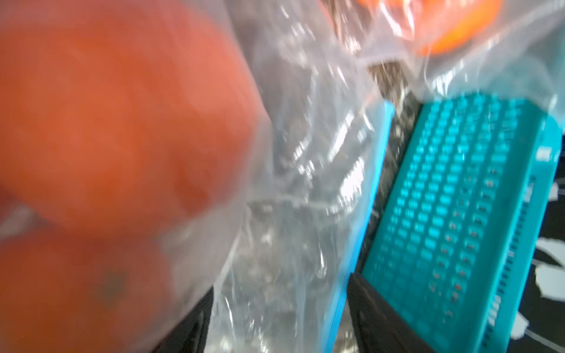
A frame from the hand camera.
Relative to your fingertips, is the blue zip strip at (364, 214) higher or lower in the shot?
higher

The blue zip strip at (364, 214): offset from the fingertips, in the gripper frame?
right 3.9 inches; down 2.1 inches; forward 4.6 inches

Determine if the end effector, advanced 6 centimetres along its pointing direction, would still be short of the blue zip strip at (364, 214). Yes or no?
yes

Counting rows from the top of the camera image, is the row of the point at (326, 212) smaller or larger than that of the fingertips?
smaller

